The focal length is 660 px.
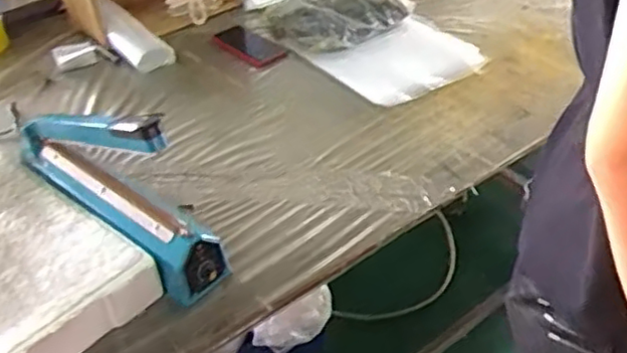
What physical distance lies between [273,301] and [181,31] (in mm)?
813

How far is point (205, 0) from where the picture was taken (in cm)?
145.7

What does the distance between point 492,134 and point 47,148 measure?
0.687 metres

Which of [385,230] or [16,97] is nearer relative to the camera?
[385,230]

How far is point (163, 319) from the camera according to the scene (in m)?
0.823

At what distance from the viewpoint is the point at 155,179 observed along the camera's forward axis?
3.444 feet

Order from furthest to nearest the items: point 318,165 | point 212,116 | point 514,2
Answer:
point 514,2 → point 212,116 → point 318,165

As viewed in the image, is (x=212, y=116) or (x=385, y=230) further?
(x=212, y=116)

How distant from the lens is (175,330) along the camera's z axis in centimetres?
80.6

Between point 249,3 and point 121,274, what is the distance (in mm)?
870

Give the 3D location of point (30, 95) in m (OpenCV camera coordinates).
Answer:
(-0.520, -0.150, 1.230)

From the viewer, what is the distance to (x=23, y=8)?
1.455 meters

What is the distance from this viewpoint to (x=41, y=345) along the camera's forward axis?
2.423 ft

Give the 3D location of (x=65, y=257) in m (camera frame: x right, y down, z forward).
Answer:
(-0.302, 0.099, 0.816)

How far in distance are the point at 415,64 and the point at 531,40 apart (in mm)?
246

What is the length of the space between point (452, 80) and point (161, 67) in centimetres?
56.5

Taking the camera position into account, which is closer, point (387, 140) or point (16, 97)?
point (387, 140)

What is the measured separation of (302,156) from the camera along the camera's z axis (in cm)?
107.8

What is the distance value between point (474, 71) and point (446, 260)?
695 mm

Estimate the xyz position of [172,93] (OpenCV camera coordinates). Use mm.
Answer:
(-263, -156, 1243)

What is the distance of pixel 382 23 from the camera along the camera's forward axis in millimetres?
1385

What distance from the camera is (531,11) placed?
1.439 m

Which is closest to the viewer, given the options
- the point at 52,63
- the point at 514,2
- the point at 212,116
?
the point at 212,116
